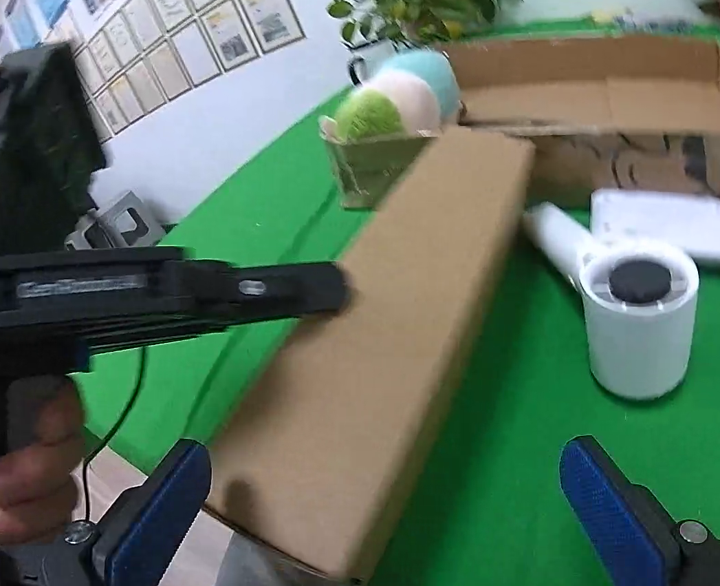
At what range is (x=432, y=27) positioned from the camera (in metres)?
1.016

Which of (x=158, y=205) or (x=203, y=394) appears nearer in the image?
(x=203, y=394)

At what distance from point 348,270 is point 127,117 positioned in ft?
9.881

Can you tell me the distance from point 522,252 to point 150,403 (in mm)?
342

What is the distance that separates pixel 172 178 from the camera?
8.588 ft

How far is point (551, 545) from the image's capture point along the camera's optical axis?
0.168m

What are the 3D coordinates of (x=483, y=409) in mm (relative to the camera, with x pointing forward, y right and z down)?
(240, 74, 69)

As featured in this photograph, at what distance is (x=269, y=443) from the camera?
15.4 centimetres

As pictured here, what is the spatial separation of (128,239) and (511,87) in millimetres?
3164

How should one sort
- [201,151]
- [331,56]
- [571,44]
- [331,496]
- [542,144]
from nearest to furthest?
[331,496] < [542,144] < [571,44] < [331,56] < [201,151]

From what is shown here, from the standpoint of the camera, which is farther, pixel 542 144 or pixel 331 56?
pixel 331 56

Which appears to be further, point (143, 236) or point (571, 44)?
point (143, 236)

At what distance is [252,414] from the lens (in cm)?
16.3

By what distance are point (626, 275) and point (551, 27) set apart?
1165mm

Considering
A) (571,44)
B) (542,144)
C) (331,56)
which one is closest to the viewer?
(542,144)

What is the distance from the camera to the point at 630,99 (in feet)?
1.413

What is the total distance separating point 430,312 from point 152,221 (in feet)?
10.762

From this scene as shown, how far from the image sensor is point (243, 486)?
0.468 feet

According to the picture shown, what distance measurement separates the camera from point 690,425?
17.5 cm

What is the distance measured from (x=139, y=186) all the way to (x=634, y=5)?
3.236m

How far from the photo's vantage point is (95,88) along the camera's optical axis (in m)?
2.387

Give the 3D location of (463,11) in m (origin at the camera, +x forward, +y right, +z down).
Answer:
(0.965, 0.271, -0.786)

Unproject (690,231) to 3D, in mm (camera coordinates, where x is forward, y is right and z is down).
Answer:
(241, 240, -50)
